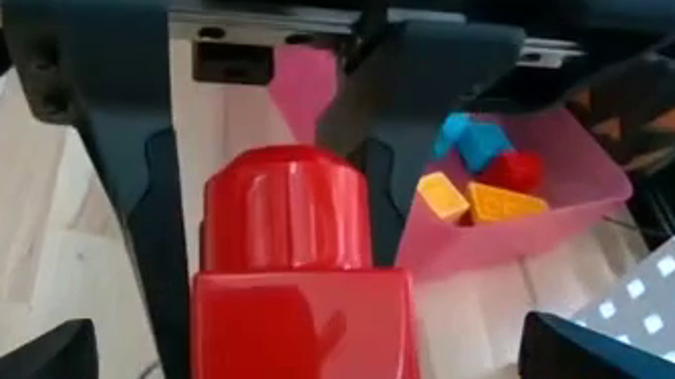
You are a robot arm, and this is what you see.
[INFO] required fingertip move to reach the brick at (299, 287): 1 cm left / 2 cm up / 1 cm back
